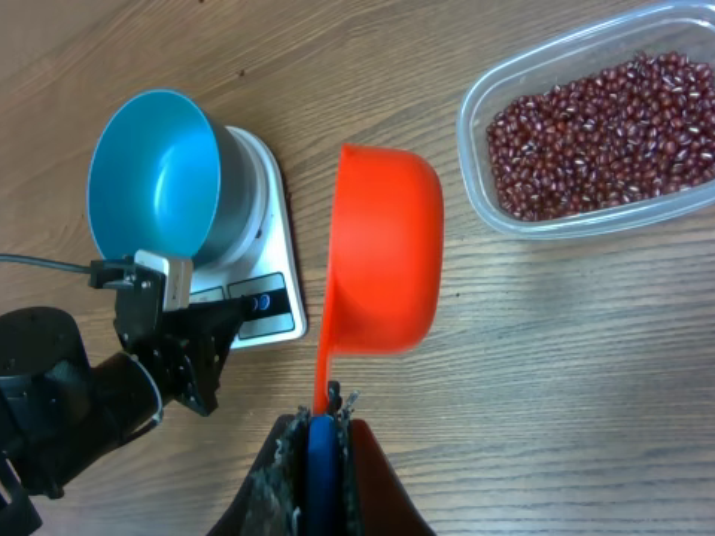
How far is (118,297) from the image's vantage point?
35.8 centimetres

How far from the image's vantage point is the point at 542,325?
1.187ft

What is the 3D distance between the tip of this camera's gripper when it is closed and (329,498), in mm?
26

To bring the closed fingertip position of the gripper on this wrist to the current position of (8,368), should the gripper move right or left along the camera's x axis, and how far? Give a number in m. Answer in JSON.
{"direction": "left", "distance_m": 0.187}

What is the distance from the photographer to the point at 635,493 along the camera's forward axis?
332 millimetres

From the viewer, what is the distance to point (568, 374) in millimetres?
353

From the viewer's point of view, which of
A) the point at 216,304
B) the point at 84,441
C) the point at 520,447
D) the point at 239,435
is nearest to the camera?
the point at 84,441

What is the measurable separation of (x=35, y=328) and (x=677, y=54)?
421mm

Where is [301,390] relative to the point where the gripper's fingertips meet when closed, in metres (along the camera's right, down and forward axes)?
(-0.048, 0.081, 0.358)

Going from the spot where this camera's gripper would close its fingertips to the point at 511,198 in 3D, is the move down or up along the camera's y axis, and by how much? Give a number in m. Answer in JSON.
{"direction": "up", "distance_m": 0.081}

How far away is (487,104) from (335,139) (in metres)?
0.160

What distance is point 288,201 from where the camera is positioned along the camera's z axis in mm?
466

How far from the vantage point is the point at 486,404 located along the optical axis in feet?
1.240

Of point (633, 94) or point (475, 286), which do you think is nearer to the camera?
point (633, 94)

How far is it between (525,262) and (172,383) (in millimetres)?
284

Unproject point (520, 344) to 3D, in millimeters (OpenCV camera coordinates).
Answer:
(122, 58, 368)

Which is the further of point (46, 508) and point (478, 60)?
point (46, 508)

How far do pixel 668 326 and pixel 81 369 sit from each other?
37.5cm

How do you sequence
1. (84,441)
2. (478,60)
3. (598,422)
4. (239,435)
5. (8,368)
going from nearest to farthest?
1. (8,368)
2. (84,441)
3. (598,422)
4. (478,60)
5. (239,435)

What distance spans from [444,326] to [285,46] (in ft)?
1.029

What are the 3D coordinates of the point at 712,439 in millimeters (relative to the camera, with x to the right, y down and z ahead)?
(226, 110, 315)

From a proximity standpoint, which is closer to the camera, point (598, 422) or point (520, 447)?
point (598, 422)

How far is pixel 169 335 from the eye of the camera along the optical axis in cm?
35.9

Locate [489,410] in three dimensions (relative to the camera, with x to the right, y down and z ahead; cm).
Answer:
(10.1, 10.9, 37.7)

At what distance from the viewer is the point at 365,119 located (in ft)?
1.420

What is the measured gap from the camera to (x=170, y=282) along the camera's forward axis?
1.132 ft

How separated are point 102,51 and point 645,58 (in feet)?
1.997
